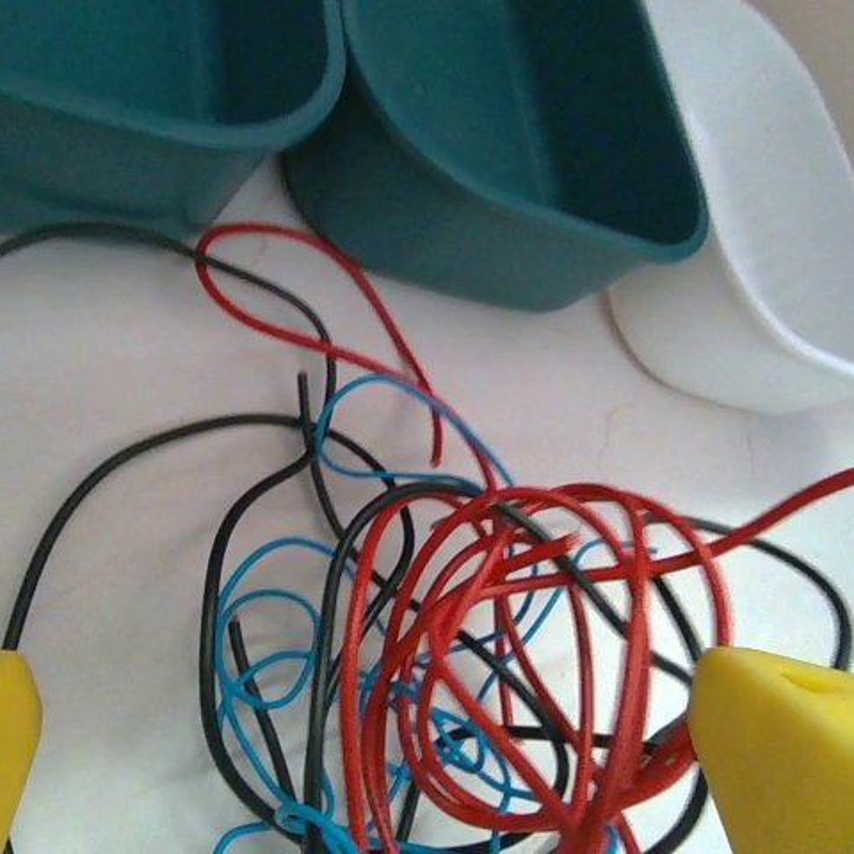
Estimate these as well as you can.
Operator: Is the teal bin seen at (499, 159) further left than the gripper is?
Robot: No
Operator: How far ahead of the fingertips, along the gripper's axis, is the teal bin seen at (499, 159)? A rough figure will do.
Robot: ~27 centimeters
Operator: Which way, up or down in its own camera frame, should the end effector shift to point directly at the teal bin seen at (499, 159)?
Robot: Up
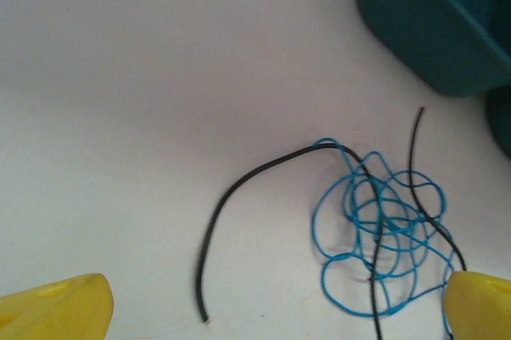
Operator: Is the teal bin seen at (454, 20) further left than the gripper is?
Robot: No
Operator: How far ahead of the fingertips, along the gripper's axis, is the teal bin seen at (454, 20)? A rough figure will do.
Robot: ~16 centimeters
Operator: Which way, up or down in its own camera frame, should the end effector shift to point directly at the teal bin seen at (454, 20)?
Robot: Up
